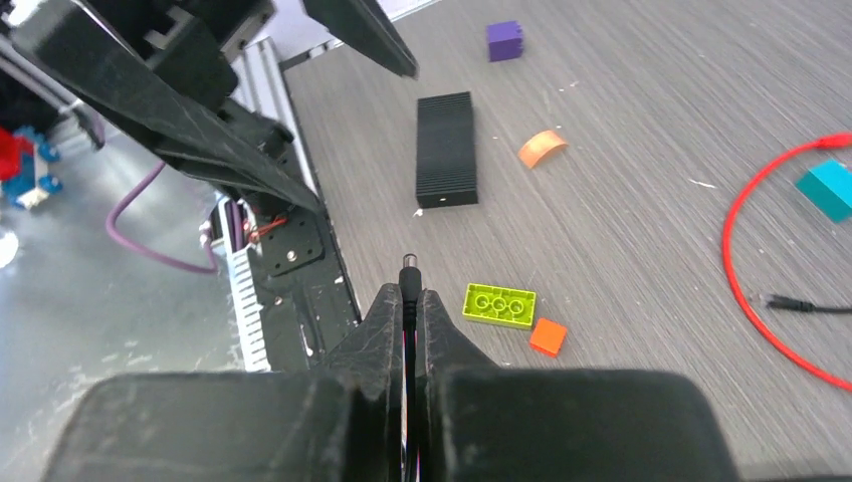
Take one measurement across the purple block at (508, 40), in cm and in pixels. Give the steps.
True size ≈ 4.0 cm
Opposite edges: (489, 43), (521, 39)
Size in the image = √((521 - 489)² + (43 - 39)²) = 32 px
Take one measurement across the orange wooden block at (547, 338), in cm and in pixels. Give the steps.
True size ≈ 2.8 cm
Opposite edges: (541, 352), (554, 323)
Size in the image = √((554 - 541)² + (352 - 323)²) = 32 px
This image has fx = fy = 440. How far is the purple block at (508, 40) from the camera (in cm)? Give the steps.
Depth = focal length · true size / size in the image = 440 · 4.0 / 32 = 55.0 cm
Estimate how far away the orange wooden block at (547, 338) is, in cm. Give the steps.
Depth = focal length · true size / size in the image = 440 · 2.8 / 32 = 38.5 cm
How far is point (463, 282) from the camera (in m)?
0.445
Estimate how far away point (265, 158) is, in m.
0.193
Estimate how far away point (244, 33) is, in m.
0.226
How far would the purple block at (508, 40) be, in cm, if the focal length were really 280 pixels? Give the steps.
Depth = focal length · true size / size in the image = 280 · 4.0 / 32 = 35.0 cm
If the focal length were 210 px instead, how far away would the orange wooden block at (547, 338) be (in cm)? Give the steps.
Depth = focal length · true size / size in the image = 210 · 2.8 / 32 = 18.4 cm
